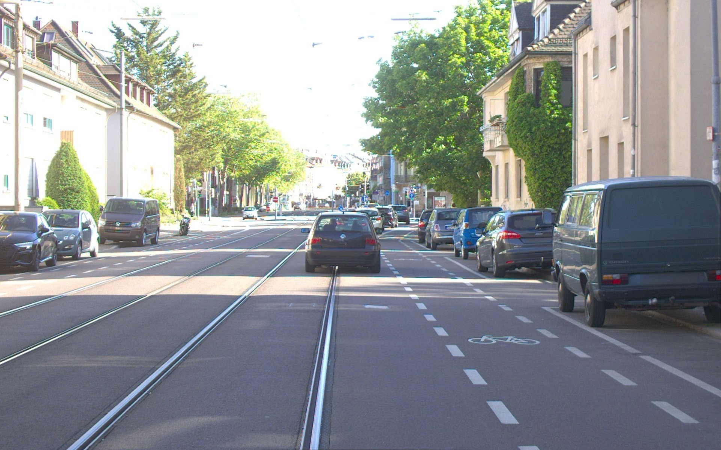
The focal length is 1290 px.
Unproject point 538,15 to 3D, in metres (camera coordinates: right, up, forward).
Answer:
(7.89, 8.91, 56.39)

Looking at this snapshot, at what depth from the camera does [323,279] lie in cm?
2695

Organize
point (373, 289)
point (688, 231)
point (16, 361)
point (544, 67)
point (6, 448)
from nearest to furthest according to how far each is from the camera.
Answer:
point (6, 448), point (16, 361), point (688, 231), point (373, 289), point (544, 67)

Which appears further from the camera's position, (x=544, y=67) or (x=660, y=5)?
(x=544, y=67)

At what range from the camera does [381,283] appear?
84.9 feet

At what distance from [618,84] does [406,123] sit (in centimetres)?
3143

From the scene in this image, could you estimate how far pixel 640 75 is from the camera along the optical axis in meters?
31.3

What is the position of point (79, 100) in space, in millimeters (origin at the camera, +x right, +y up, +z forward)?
(-14008, 5977, 64591)

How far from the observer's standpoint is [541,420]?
31.0ft

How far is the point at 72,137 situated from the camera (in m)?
60.7

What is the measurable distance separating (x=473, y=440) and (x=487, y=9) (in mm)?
59548

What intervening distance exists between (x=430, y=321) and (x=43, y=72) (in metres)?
38.9

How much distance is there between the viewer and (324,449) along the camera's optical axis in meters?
8.17

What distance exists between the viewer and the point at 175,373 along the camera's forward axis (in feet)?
39.4

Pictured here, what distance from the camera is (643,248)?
15.7m

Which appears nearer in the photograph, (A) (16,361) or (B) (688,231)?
(A) (16,361)

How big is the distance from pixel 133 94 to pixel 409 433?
6868cm

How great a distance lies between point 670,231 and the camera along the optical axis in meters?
15.8

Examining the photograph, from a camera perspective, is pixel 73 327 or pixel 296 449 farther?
pixel 73 327

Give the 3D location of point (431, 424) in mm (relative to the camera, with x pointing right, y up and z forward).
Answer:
(526, -1453, 9225)

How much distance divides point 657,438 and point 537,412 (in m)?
1.14

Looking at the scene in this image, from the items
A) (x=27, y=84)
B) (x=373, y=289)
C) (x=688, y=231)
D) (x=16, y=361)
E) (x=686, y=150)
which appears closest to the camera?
(x=16, y=361)

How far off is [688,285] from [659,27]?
14.9 meters
